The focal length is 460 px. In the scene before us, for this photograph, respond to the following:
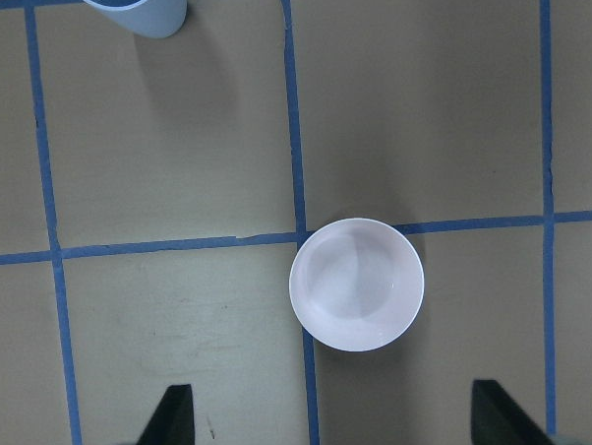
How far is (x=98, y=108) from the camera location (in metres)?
0.436

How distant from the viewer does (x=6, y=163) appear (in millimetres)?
438

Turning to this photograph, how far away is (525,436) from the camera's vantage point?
4.39 inches

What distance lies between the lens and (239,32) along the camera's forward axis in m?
0.432

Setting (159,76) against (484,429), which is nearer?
(484,429)

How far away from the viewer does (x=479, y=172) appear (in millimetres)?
442

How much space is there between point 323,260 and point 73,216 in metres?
0.247

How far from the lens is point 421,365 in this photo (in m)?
0.455

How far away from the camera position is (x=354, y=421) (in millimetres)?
458

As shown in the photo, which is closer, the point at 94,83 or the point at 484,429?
the point at 484,429

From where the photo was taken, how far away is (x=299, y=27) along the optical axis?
0.432 metres

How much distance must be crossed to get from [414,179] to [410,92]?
8.3 cm

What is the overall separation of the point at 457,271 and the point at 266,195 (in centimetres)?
20.1

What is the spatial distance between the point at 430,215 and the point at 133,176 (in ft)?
0.952

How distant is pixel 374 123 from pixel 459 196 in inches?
4.29

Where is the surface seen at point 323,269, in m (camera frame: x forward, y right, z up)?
(0.446, 0.026, -0.046)

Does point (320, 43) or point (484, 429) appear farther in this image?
point (320, 43)

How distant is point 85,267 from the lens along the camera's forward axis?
44.6 centimetres

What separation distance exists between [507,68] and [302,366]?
35.0cm

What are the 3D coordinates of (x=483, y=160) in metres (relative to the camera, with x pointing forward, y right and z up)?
(0.441, 0.180, 0.059)

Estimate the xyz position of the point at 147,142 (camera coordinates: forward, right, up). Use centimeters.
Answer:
(43.8, -14.3, 7.7)
